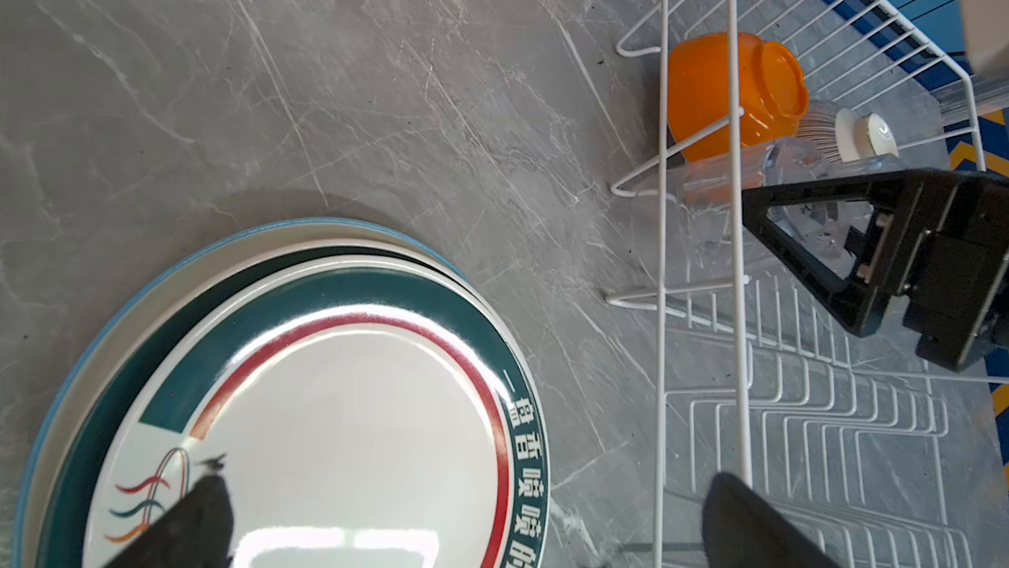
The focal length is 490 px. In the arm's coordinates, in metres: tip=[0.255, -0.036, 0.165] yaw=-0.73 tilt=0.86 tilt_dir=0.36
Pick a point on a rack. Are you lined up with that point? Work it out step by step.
Rack: at (785, 422)
Where the gripper would land if lowered vertically: (314, 432)
Error right in the image ~ 0.374 m
Error up in the image ~ -0.017 m (as if seen from straight overhead; perspective puts the point's pixel above the landing spot)
Image right, in the arm's axes = (cos(yaw), sin(yaw)) = (cos(-0.73), sin(-0.73)) = (0.745, -0.667)
Image up, in the arm's axes = (-sin(yaw), cos(yaw)) = (0.667, 0.745)
Move = error right * image right + error up * image up = 0.374 * (0.745, -0.667) + (-0.017) * (0.667, 0.745) = (0.267, -0.262) m
Target = tip + move = (0.255, -0.036) + (0.267, -0.262) = (0.522, -0.298) m
Length of the move = sqrt(0.267**2 + (-0.262)**2) = 0.374 m
Lined up (within 0.02 m)? 0.374 >= 0.02, so no
